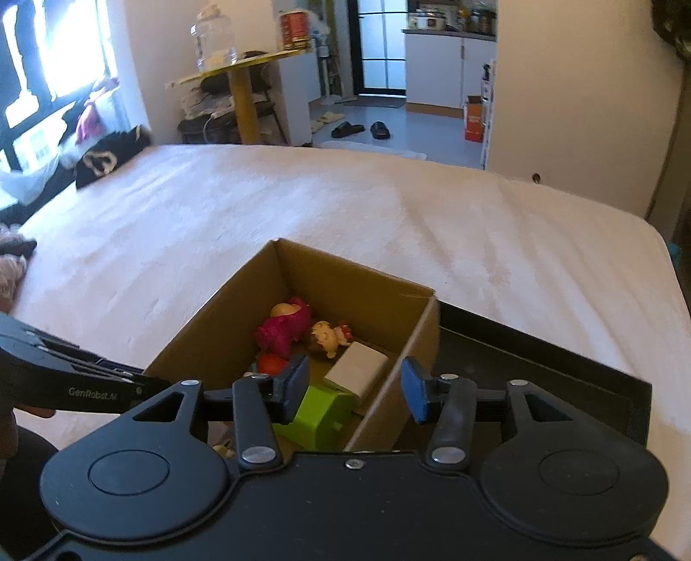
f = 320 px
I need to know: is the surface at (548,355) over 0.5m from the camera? No
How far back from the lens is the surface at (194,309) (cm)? 36.4cm
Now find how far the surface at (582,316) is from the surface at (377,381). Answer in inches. 10.6in
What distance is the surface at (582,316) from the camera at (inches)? 12.7in
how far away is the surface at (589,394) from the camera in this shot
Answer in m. 0.245m
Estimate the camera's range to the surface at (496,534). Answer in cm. 3.5cm
